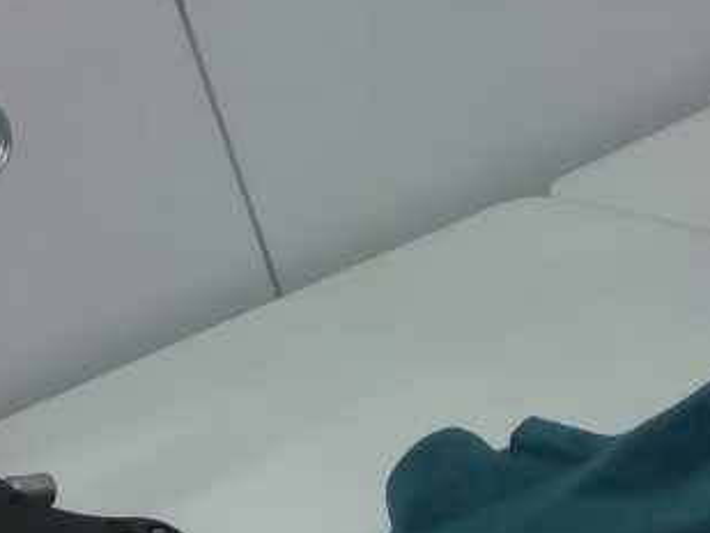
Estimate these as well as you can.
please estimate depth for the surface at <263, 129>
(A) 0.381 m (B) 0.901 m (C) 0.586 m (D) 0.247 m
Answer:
(B)
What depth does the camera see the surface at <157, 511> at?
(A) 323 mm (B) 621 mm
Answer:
(B)
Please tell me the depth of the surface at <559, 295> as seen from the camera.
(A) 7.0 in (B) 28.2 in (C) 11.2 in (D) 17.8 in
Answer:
(B)
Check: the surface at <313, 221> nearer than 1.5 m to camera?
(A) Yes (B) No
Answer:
(A)
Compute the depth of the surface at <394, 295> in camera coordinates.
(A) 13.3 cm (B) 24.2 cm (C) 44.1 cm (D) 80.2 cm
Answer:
(D)
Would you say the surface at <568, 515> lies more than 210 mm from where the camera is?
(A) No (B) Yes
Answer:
(B)
